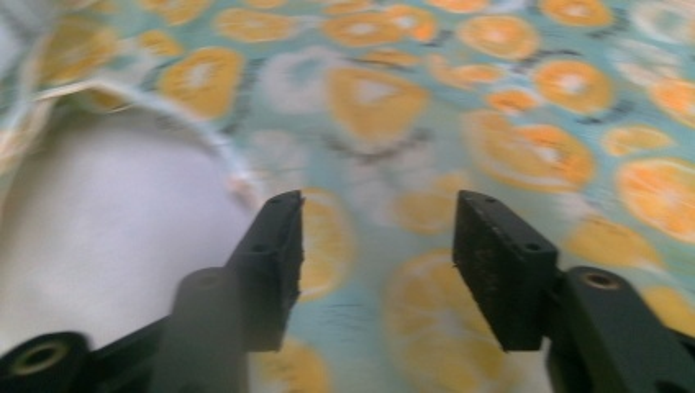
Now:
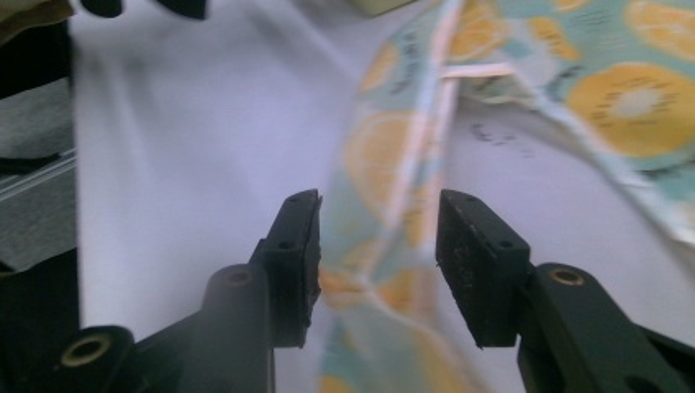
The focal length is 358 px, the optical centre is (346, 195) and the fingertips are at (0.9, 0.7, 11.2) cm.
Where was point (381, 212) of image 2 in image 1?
[38, 188]
